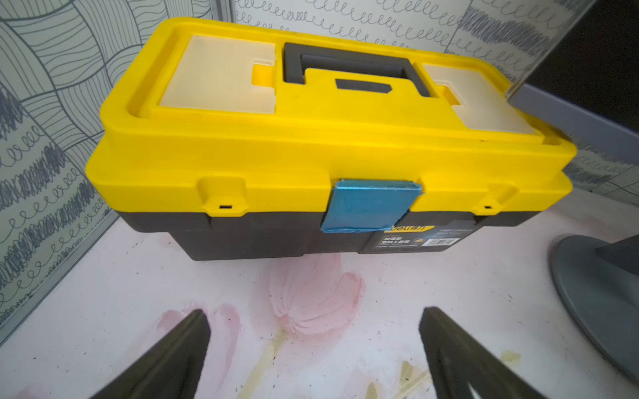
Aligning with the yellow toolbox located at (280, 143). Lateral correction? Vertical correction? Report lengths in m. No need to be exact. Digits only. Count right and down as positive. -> -0.02, -0.05
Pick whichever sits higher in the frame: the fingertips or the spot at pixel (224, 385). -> the fingertips
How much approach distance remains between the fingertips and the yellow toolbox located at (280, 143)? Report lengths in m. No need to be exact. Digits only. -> 0.07
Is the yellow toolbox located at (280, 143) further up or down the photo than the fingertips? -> up
